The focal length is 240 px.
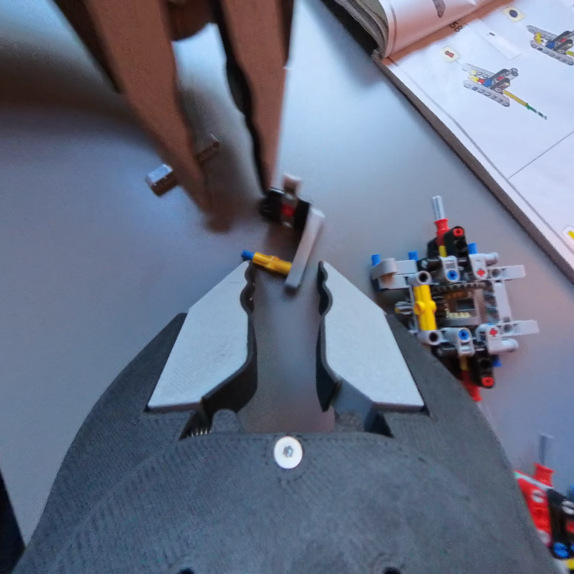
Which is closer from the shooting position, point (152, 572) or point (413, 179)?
point (152, 572)

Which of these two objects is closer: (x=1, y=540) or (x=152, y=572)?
(x=152, y=572)

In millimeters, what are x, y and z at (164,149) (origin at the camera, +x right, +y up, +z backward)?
(-60, 67, -118)

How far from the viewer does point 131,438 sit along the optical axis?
2.18 inches

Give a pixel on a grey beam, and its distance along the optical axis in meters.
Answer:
(305, 248), 0.147 meters

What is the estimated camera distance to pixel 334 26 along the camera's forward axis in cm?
19.6

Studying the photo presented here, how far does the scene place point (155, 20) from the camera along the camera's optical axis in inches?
3.62

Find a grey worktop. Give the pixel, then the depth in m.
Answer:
[93, 279], 0.148 m

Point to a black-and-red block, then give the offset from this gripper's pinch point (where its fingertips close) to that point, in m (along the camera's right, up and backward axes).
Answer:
(284,208), offset (-0.001, 0.034, 0.005)

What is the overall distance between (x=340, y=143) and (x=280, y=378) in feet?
0.549

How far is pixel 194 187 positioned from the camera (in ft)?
0.438

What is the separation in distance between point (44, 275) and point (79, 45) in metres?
0.177

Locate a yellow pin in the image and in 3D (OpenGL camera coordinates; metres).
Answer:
[270, 262], at (-0.010, 0.015, -0.149)

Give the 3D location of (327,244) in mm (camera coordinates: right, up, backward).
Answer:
(27, 28, -160)

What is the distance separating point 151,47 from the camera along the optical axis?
95mm

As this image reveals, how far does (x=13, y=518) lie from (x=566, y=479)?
0.359 meters

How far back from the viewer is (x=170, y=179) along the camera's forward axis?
162mm

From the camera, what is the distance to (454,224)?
0.546ft

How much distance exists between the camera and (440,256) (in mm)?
135

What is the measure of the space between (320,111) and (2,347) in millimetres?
253

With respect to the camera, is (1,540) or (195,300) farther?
(1,540)

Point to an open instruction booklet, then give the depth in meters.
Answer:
[497, 130], 0.177 meters
